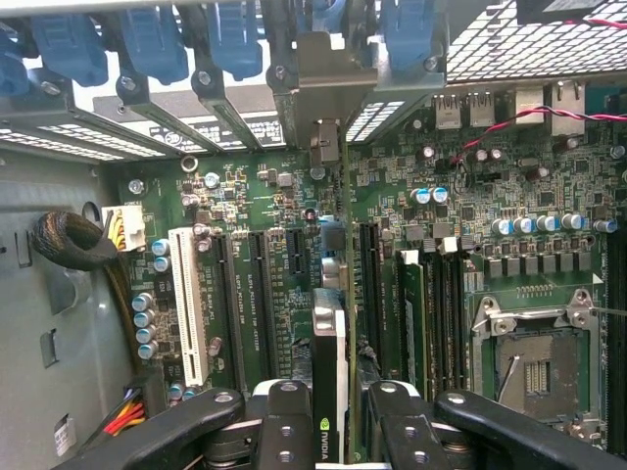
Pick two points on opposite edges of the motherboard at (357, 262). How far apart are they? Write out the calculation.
Physical span ≈ 26.3 cm
Opposite edges: (148, 245), (606, 284)
Apparent span = sqrt((606 - 148)^2 + (284 - 245)^2) = 460 px
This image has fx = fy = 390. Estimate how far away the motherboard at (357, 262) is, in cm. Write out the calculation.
Distance from the camera = focal length * physical span / apparent span = 390 * 26.3 / 460 = 22.3 cm
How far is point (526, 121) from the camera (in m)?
0.185
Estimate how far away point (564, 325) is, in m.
0.224
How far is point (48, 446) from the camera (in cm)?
15.4
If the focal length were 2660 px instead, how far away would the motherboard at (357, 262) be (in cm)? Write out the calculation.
Distance from the camera = focal length * physical span / apparent span = 2660 * 26.3 / 460 = 152.1 cm
